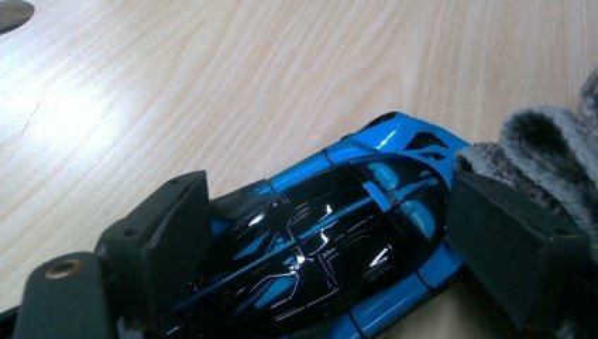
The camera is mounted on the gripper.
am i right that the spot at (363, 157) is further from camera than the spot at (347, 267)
yes

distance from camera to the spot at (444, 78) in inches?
7.1 inches

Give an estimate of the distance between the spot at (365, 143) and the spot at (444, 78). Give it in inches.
3.7 inches

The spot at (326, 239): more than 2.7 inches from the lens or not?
yes

